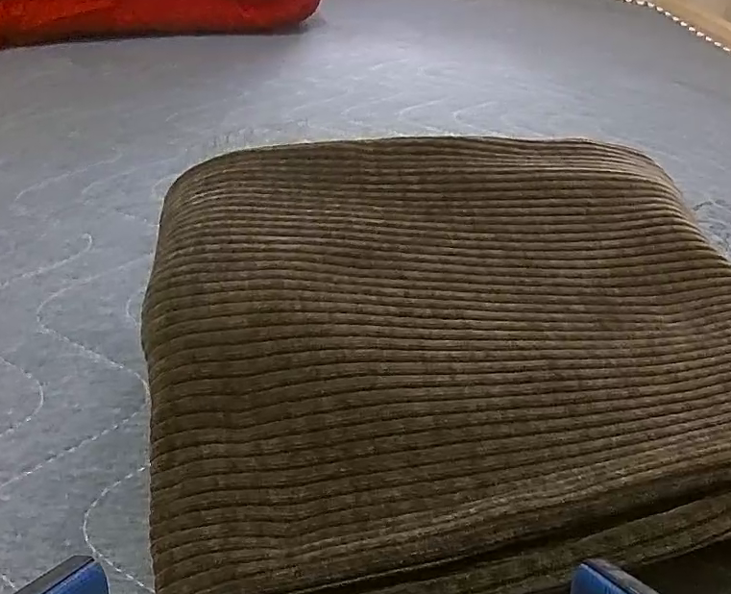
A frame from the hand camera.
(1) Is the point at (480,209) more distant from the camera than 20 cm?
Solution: yes
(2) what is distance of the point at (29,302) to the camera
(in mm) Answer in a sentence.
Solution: The camera sees the point at (29,302) at a depth of 399 mm.
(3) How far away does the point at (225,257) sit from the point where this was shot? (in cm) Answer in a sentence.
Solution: The point at (225,257) is at a depth of 34.4 cm.
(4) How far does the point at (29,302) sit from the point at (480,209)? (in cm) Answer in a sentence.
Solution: In the real scene, the point at (480,209) and the point at (29,302) are separated by 26.9 cm, point to point.
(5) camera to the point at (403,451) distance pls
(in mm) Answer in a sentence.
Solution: The z-distance from the camera to the point at (403,451) is 267 mm.
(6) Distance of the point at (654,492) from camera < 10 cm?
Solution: no
